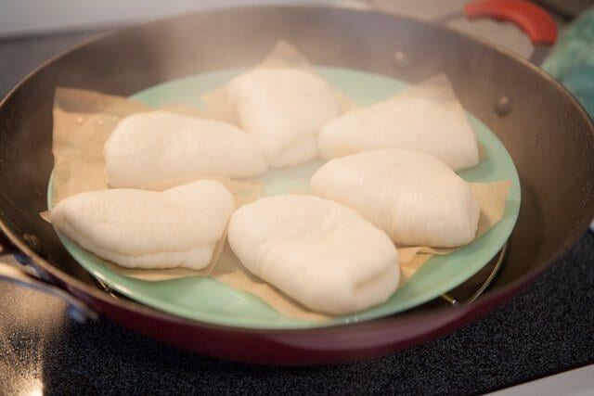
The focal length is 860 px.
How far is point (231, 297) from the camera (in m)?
0.443
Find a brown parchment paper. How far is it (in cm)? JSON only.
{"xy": [271, 60], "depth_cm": 62.7}
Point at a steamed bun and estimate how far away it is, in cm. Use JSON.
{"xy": [148, 224], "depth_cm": 45.5}
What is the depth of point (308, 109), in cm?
55.5
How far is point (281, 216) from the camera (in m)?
0.462
